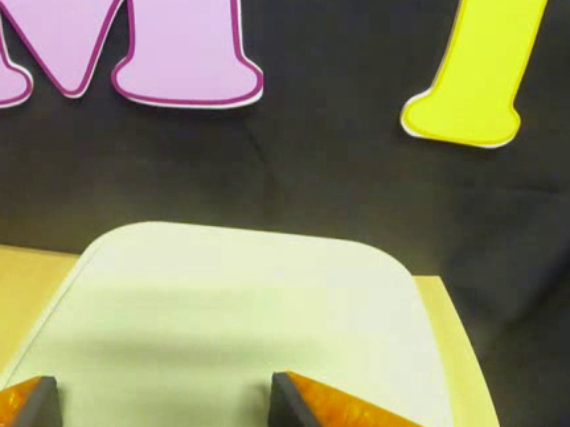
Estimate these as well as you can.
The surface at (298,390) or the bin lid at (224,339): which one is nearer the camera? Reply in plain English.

Between the bin lid at (224,339) and the surface at (298,390), the nearer to the camera turns out to be the surface at (298,390).

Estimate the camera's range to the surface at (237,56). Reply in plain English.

The surface at (237,56) is at a depth of 371mm.

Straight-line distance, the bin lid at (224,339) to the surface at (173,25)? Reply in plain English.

Measured point to point, the bin lid at (224,339) and the surface at (173,25) are 306mm apart.

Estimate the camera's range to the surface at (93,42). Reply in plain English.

The distance from the camera to the surface at (93,42) comes out to 340mm.

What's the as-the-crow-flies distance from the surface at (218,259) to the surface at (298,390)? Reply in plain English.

The surface at (298,390) lies at a distance from the surface at (218,259) of about 124mm.

